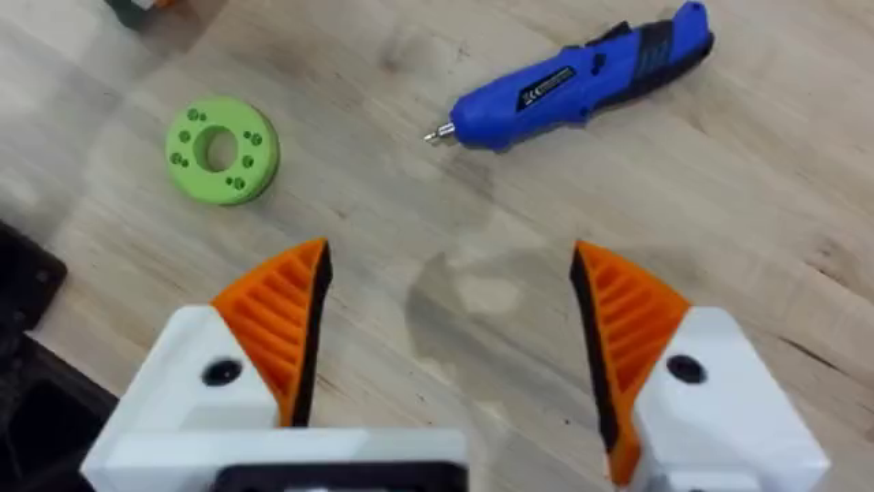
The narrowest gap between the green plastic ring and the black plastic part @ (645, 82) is 25 centimetres.
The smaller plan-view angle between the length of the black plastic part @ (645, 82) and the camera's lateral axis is 26 degrees.
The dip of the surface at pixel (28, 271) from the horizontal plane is 14 degrees.
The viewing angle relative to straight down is 5 degrees.
